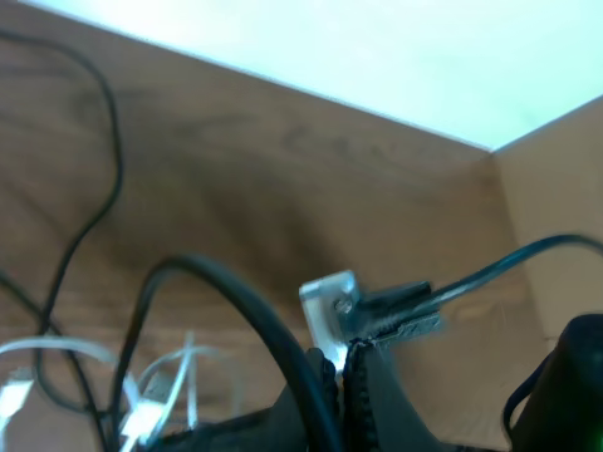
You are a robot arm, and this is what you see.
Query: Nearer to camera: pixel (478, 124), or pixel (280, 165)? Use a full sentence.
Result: Of the two, pixel (478, 124) and pixel (280, 165), the one nearest the camera is pixel (280, 165).
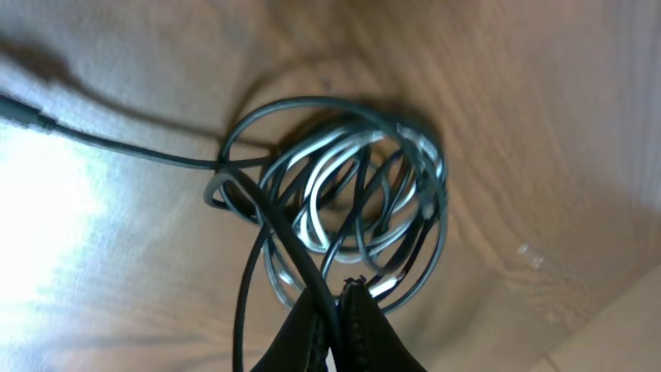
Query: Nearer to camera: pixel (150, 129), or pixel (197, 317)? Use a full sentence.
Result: Of the two, pixel (150, 129) and pixel (197, 317), the one nearest the camera is pixel (150, 129).
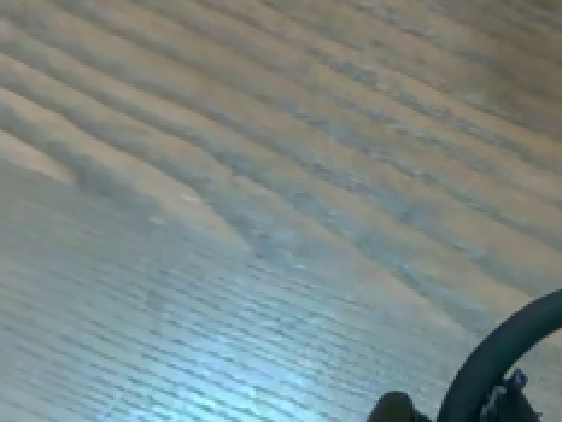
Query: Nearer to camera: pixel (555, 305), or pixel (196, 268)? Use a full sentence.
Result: Of the two, pixel (555, 305) and pixel (196, 268), the one nearest the camera is pixel (555, 305).
